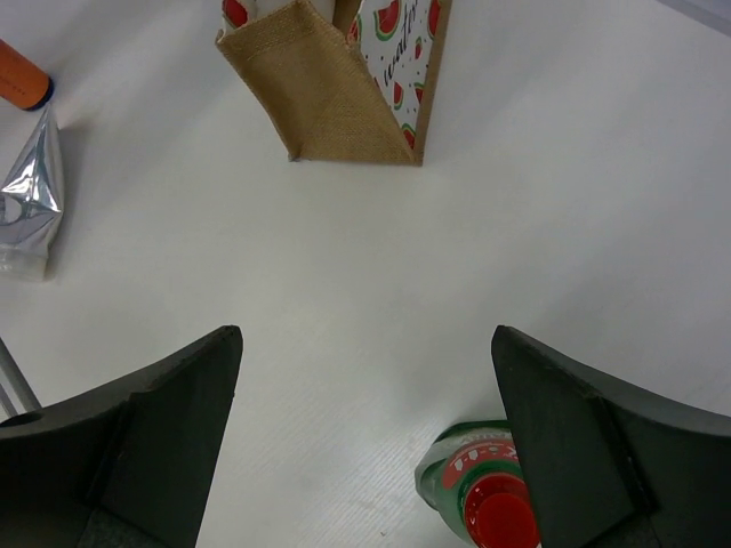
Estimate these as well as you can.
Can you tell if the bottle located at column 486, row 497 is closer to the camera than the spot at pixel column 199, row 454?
no

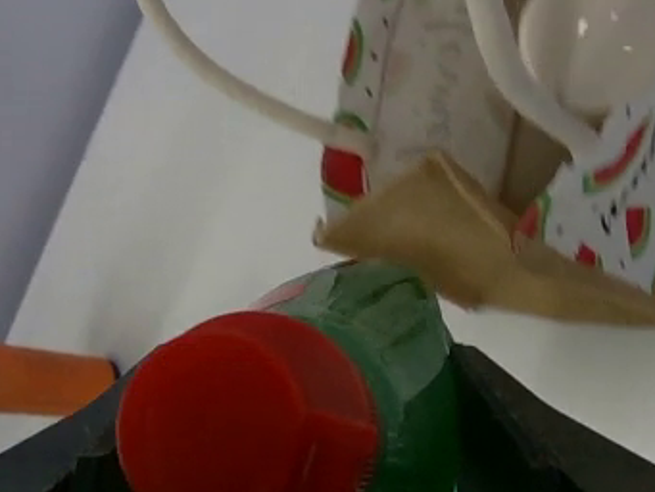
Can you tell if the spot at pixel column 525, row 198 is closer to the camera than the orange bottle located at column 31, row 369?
yes

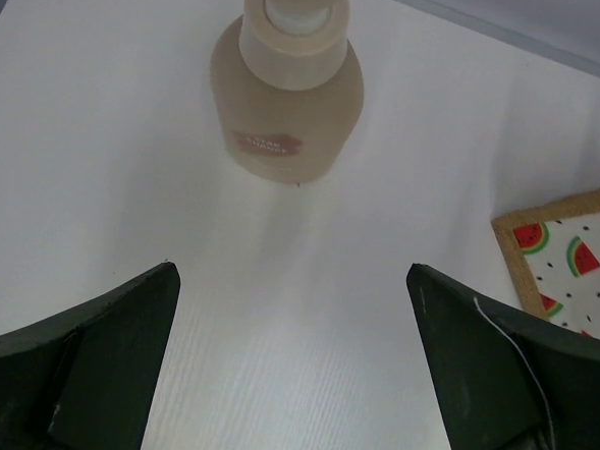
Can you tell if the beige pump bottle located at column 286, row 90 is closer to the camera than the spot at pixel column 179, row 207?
yes

